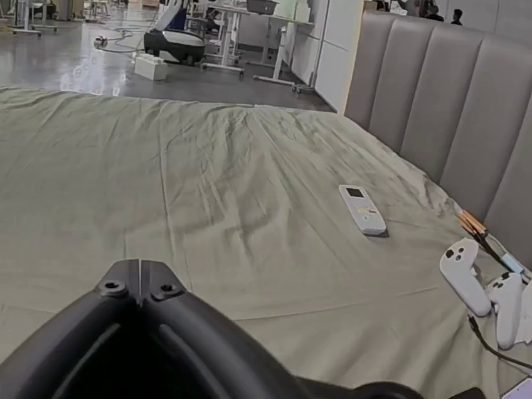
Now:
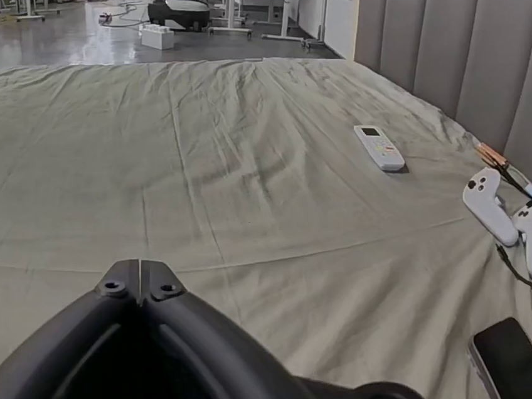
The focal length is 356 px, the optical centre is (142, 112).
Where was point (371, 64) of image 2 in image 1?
[361, 121]
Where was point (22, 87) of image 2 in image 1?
[13, 108]
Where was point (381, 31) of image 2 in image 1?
[375, 90]
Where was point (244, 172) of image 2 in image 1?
[227, 225]
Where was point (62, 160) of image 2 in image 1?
[46, 193]
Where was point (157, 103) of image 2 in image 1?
[146, 143]
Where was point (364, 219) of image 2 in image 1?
[341, 283]
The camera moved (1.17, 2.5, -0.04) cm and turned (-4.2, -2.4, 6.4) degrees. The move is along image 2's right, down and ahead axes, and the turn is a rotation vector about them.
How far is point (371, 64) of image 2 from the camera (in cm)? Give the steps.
Same point in image 1: (361, 121)
Lens distortion: too large to triangulate
Estimated depth ≈ 90.0 cm
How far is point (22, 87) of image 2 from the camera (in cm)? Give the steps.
Same point in image 1: (13, 108)
Lens distortion: too large to triangulate
Estimated depth ≈ 85.7 cm
